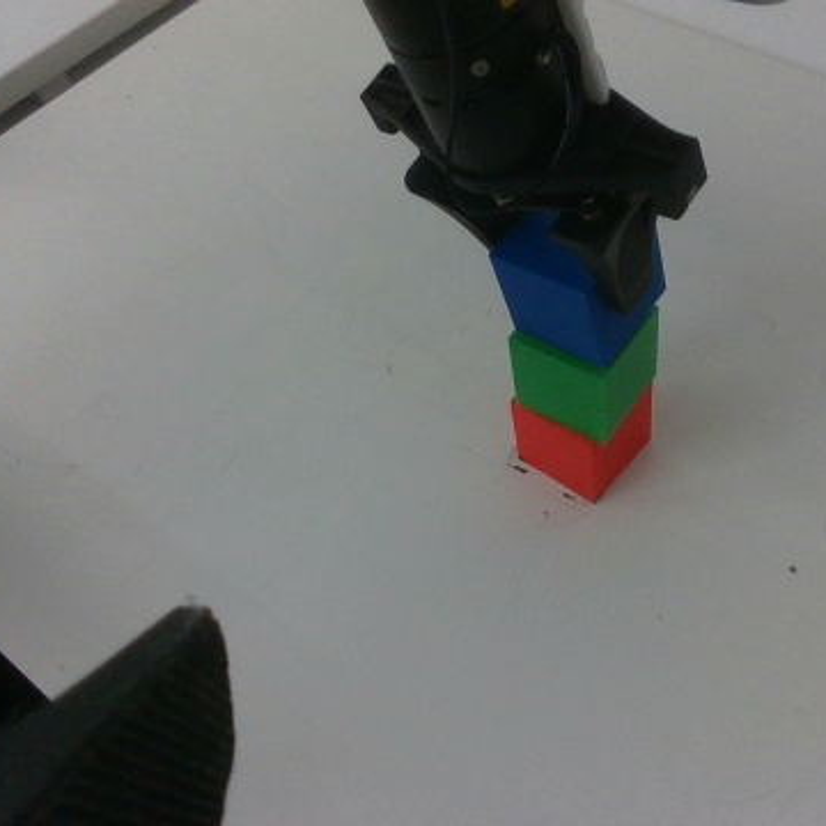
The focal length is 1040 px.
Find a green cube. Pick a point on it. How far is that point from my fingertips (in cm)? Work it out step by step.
Where the fingertips would meet: pixel (544, 687), depth: about 11.9 cm
Green cube: pixel (574, 391), depth: about 46.2 cm
Forward = object depth - fingertip depth = 46.2 - 11.9 = 34.3 cm
Right of the fingertips: about 3.2 cm
Down from the fingertips: about -4.1 cm
Straight-line distance = sqrt(forward^2 + right^2 + down^2) = sqrt(34.3^2 + 3.2^2 + (-4.1)^2) = 34.7 cm
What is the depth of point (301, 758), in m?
0.464
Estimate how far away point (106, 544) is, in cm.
54.0
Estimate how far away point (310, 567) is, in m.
0.519
